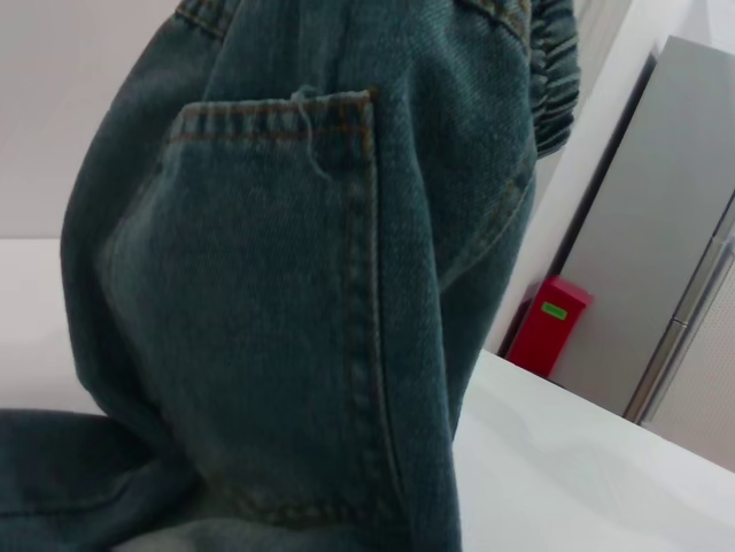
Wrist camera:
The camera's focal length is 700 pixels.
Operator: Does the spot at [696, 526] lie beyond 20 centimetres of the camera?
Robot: Yes
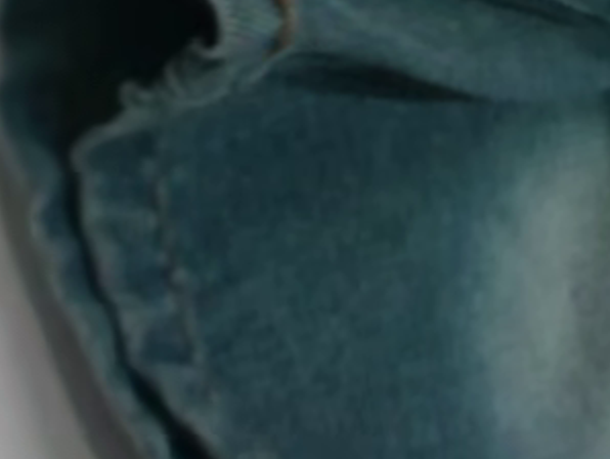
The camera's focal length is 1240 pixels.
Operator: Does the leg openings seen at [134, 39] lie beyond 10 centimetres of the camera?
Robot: Yes
